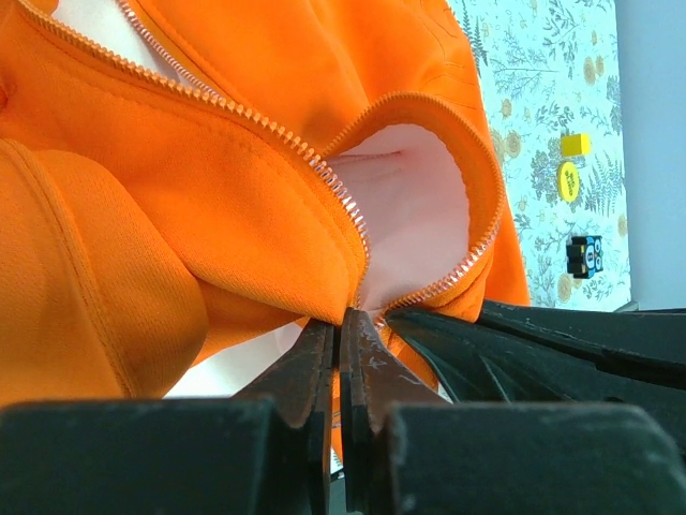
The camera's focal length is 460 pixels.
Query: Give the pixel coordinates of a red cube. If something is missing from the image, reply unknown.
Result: unknown
Query: At which pixel can you see a small blue-black cube, and how far away, in inches? If something is missing from the image, reply unknown.
Result: (584, 254), 22.7 in
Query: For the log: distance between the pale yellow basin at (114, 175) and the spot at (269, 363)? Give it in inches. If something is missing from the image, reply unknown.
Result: unknown
